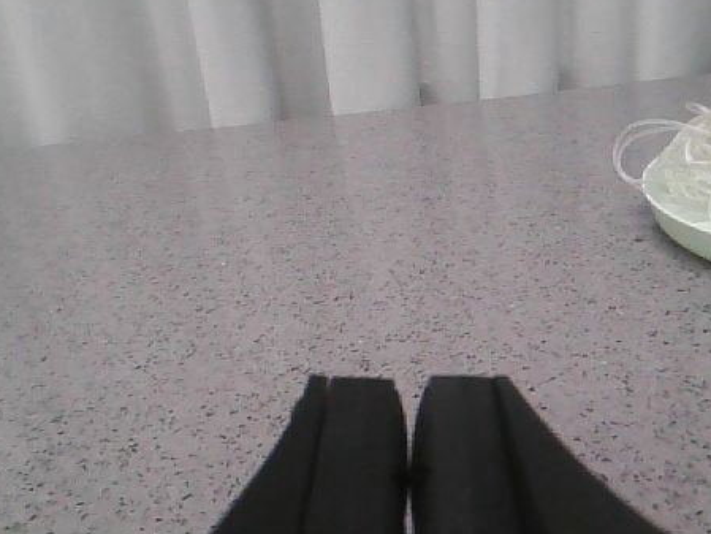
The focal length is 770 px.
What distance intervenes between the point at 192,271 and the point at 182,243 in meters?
0.04

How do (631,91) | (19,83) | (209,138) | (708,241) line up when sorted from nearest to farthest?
(708,241)
(631,91)
(209,138)
(19,83)

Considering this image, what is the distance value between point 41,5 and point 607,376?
63.0 centimetres

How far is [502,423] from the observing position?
0.10m

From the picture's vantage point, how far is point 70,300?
40.1 cm

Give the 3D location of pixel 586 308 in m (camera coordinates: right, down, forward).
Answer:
(0.094, 0.017, 0.312)

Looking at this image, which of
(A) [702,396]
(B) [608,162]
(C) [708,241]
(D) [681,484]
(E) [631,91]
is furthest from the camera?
(E) [631,91]

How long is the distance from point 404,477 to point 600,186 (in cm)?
37.7

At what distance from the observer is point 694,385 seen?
25.3cm

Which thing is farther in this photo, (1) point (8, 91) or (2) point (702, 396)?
(1) point (8, 91)

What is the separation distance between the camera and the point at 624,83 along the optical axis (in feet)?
2.17

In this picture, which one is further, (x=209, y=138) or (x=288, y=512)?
(x=209, y=138)

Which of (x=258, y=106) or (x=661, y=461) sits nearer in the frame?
(x=661, y=461)

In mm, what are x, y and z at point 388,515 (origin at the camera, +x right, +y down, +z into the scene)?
(4, 27, 84)

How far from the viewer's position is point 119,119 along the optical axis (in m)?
0.76

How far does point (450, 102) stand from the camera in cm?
73.8

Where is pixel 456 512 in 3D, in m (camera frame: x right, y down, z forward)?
(0.011, 0.027, 0.086)

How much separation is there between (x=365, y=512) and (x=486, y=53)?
24.99 inches

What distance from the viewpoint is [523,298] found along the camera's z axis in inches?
12.89

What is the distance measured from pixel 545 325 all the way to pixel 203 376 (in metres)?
0.14

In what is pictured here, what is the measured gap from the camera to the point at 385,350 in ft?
1.00

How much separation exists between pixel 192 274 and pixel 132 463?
0.15 meters

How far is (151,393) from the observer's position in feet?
1.00
